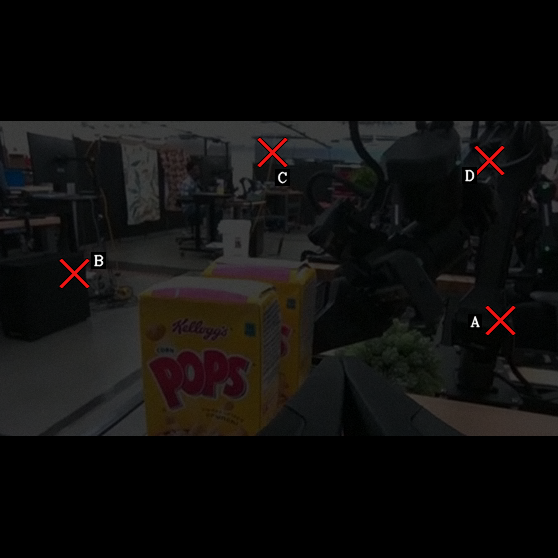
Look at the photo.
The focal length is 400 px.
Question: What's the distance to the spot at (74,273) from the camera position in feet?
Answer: The spot at (74,273) sits about 11 ft away.

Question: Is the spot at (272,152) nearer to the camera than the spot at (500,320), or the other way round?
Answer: The spot at (500,320) sits closer.

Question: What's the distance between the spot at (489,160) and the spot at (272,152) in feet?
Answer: Looks like 15 ft.

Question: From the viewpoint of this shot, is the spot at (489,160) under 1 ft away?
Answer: no

